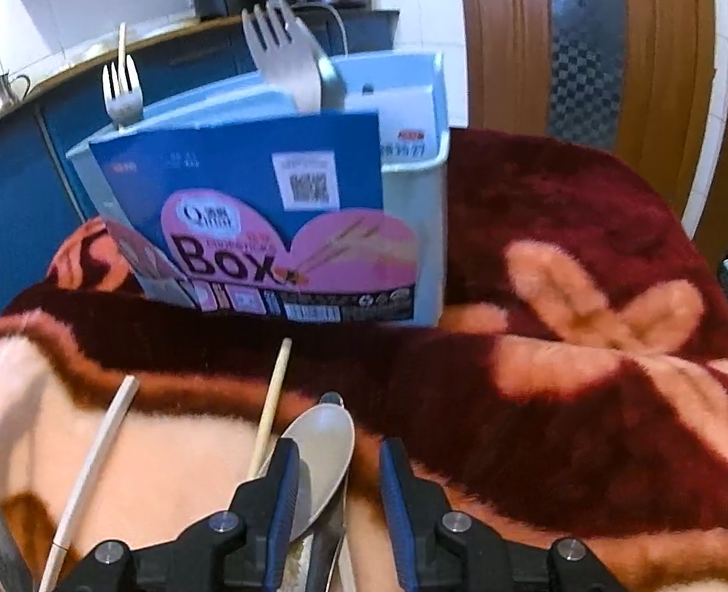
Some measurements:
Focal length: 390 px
### Tell me how far into the scene the red flowered blanket at (587, 267) sits, measured from the camera. Give it in inches. Answer in a sentence.
From the lens, the red flowered blanket at (587, 267) is about 8.1in away.

### Is the point at (151, 446) or is the spoon at (320, 469) the farther one from the camera? Answer in a sentence.
Seen from the camera, of the point at (151, 446) and the spoon at (320, 469) the further one is the point at (151, 446).

### Looking at this photo, what's the depth of the point at (472, 381)? Give it in inches. Answer in a sentence.
The camera's distance to the point at (472, 381) comes out to 5.9in.

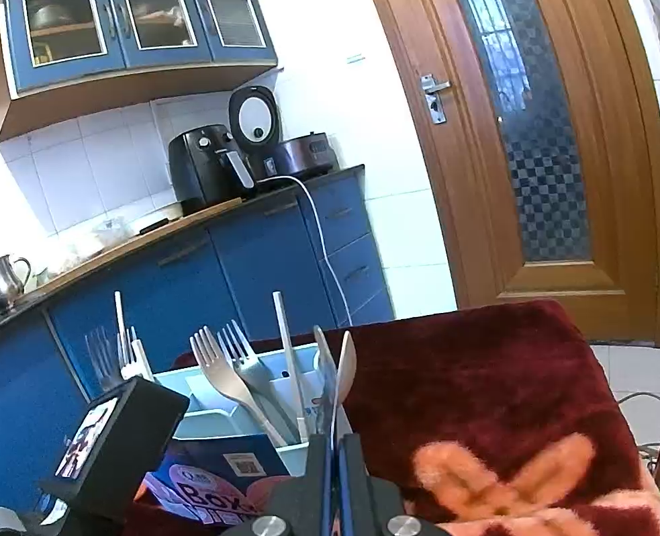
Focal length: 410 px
### Tell me how far into the scene the point at (450, 400) sits, measured from the camera. Give it in inches. Tell me briefly.
From the lens, the point at (450, 400) is about 13.5in away.

### Is the point at (460, 19) or is the point at (58, 382) the farther one from the camera? Answer in a sentence.
Seen from the camera, of the point at (460, 19) and the point at (58, 382) the further one is the point at (460, 19).

### Looking at this photo, what's the depth of the point at (56, 288)? Give it in inches. Answer in a sentence.
The camera's distance to the point at (56, 288) comes out to 26.7in.

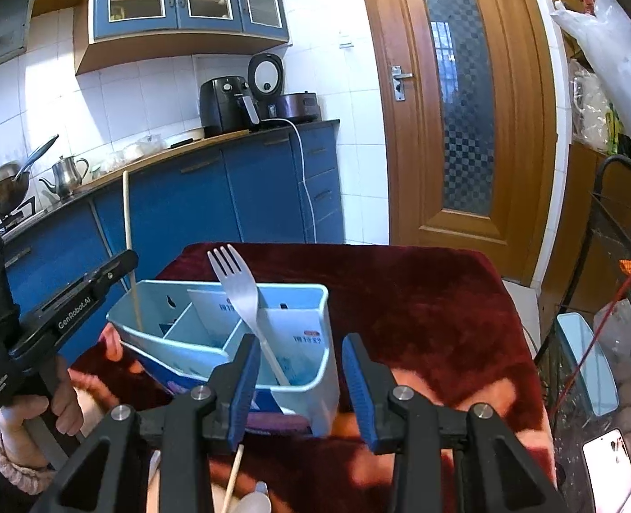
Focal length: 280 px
### Tell me how far into the scene the red cloth at (434, 319) sits, measured from the camera. Give it in inches. Answer in a sentence.
From the lens, the red cloth at (434, 319) is about 11.5in away.

### Is the point at (80, 149) or is the fork at (234, 283) the farther one from the camera? Answer in a sentence.
Seen from the camera, of the point at (80, 149) and the fork at (234, 283) the further one is the point at (80, 149).

### Looking at this photo, what's the depth of the point at (167, 350)? Give it in inches. Answer in a sentence.
The camera's distance to the point at (167, 350) comes out to 6.2in.

